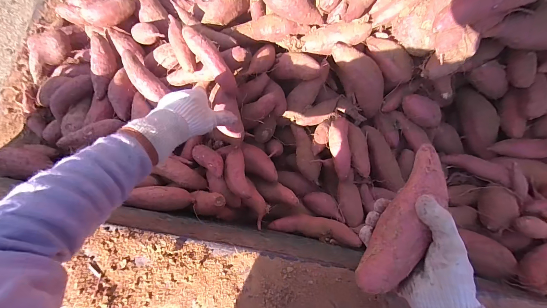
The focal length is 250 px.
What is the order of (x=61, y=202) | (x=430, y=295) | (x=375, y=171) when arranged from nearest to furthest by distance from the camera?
(x=61, y=202) → (x=430, y=295) → (x=375, y=171)

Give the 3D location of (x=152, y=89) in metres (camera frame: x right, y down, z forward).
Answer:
(-0.247, -0.132, 0.515)

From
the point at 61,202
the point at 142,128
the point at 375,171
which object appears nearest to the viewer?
the point at 61,202

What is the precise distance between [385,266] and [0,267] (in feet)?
1.066

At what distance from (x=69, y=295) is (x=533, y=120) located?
0.866 meters

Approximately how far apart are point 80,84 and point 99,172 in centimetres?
43.1

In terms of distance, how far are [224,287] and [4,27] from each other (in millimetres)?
1803

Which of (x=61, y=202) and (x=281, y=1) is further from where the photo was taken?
(x=281, y=1)

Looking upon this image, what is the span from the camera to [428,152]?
0.335 meters

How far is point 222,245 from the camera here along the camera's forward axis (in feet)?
1.098

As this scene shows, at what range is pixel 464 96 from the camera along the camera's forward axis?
0.596 m

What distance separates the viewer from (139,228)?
0.327 metres

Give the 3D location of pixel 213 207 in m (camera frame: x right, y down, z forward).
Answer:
(-0.112, 0.101, 0.474)

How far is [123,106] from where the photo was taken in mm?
541

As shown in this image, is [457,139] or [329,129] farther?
[457,139]

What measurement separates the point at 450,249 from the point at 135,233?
36.3 cm

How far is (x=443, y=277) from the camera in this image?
25.3 centimetres

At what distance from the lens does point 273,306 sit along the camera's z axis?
322 mm

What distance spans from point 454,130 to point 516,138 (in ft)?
0.354

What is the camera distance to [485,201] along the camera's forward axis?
51.2cm

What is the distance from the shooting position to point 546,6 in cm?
43.0

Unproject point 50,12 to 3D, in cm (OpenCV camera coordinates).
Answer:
(-60.1, -38.2, 67.9)

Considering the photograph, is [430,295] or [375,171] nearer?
[430,295]
